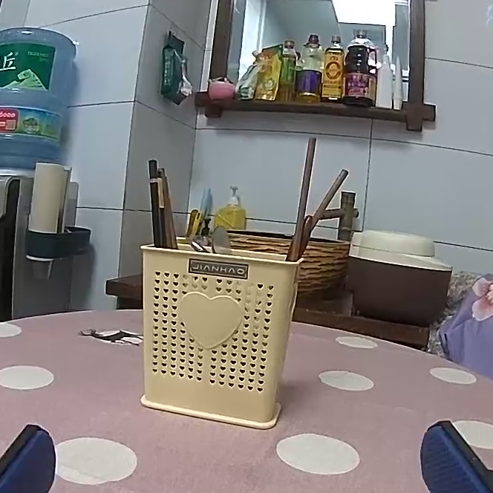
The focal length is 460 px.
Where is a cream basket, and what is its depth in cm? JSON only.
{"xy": [214, 311], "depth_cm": 39.7}
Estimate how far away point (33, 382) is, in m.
0.45
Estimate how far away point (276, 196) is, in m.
1.44
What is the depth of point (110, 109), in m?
1.14
